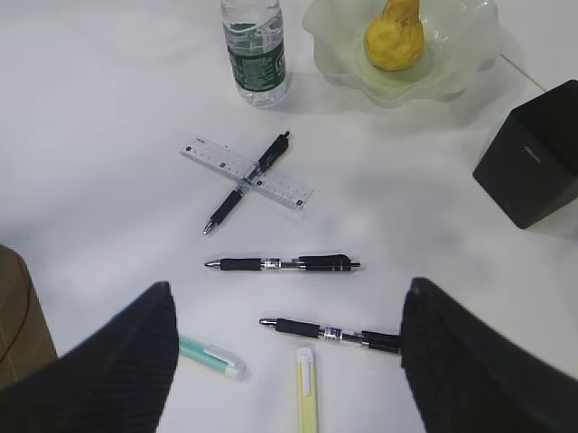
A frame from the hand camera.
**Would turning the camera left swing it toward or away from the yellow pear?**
Away from

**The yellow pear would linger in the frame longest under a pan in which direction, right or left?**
Right

